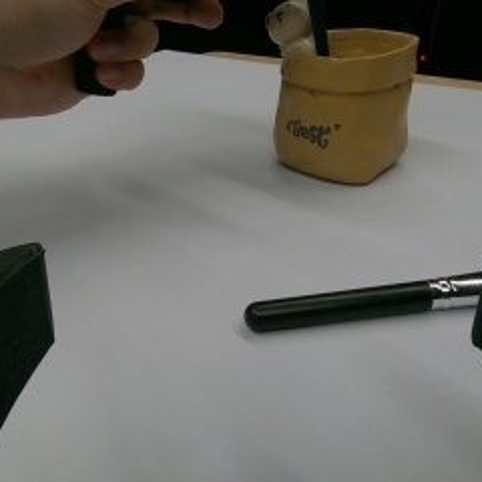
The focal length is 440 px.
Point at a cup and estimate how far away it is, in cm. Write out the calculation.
Pixel: (344, 111)
Opposite edges: (279, 97), (407, 111)
Size in the image = √((407 − 279)² + (111 − 97)²) = 129 px
Real size ≈ 7.7 cm
Depth = focal length × real size ÷ size in the image = 440 × 7.7 ÷ 129 = 26.3 cm
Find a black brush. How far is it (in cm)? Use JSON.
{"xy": [360, 300], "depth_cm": 17.4}
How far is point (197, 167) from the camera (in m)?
0.318
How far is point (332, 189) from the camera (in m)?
0.271
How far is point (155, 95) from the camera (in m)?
0.480
